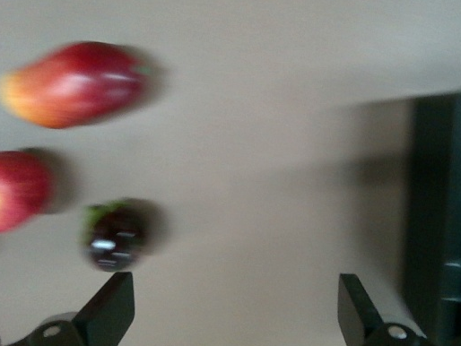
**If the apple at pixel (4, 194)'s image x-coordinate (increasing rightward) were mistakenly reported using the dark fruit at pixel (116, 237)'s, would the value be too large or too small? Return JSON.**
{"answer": "too large"}

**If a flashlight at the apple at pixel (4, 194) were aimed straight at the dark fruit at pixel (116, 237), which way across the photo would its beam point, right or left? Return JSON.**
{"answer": "right"}

